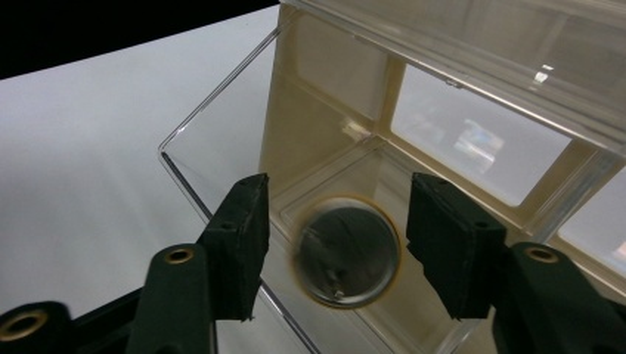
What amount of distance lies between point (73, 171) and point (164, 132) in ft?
0.24

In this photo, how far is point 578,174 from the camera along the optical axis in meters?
0.16

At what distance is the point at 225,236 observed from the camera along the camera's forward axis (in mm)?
69

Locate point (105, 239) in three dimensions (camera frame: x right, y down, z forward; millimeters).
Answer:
(-129, 39, 199)

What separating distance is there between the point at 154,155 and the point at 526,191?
0.28m

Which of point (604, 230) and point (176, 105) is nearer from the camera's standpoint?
point (604, 230)

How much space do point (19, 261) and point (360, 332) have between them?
0.20 meters

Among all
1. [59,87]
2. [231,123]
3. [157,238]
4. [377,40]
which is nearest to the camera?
[377,40]

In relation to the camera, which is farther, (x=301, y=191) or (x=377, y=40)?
(x=301, y=191)

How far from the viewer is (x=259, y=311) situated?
17.1cm

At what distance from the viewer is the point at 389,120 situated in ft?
0.83

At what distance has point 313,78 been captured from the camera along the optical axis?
0.599ft

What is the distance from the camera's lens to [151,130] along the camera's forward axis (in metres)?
0.28

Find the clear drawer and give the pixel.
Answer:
[223, 140]

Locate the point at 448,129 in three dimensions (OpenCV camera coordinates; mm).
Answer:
(120, -42, 284)

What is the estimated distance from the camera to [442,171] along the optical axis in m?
0.24

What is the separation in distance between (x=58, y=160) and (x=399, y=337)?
0.897 ft

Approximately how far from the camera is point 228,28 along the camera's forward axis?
43.2 centimetres
